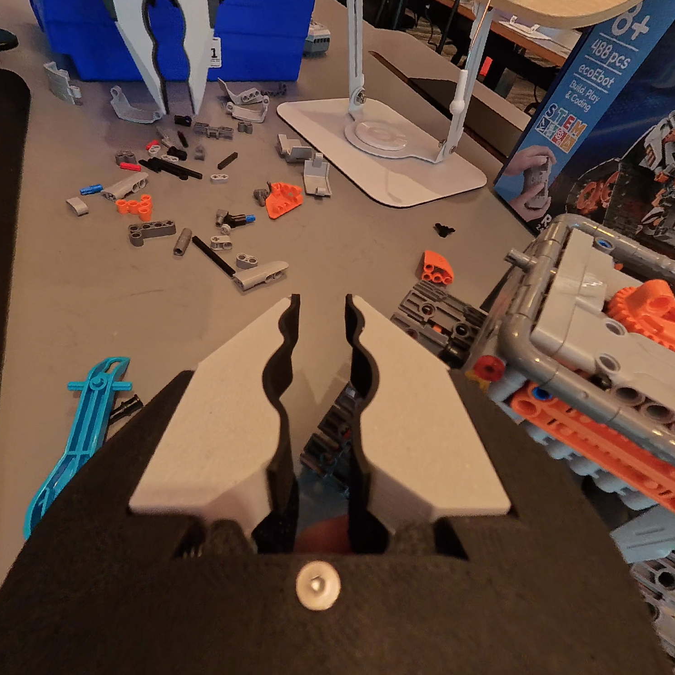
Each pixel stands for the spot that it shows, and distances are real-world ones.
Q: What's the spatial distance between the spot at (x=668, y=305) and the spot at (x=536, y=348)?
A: About 50 millimeters.
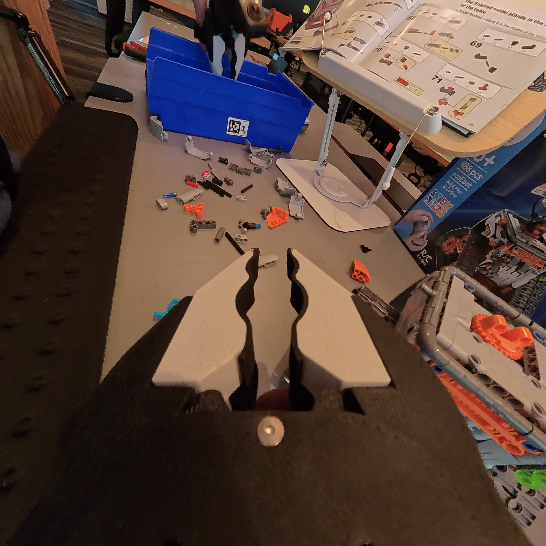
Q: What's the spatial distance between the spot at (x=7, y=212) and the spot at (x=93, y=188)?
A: About 73 millimeters.
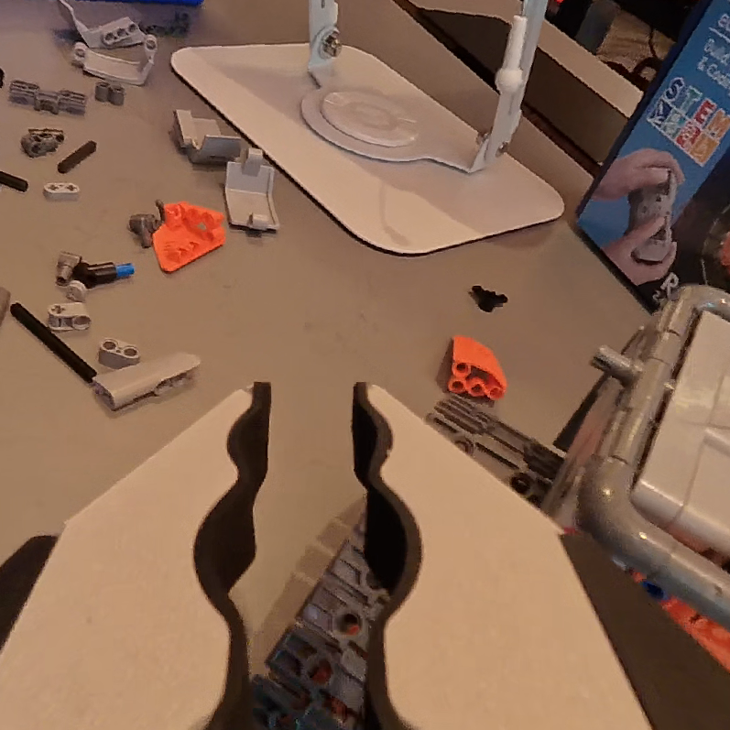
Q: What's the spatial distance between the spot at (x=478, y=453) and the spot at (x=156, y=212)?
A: About 237 millimeters.
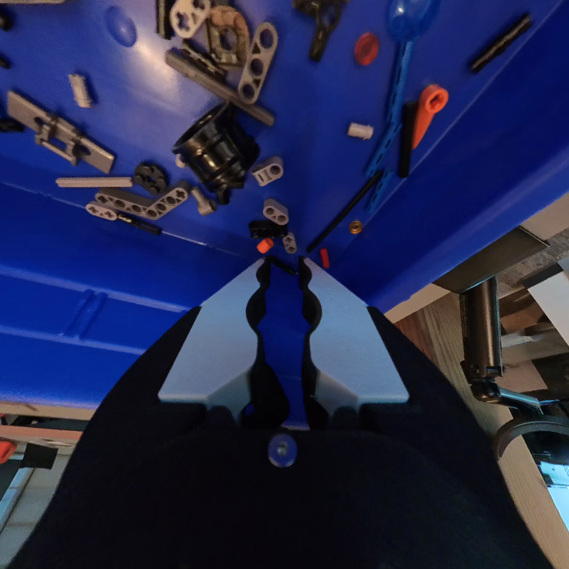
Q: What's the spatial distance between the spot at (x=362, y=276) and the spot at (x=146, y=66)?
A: About 134 millimeters.
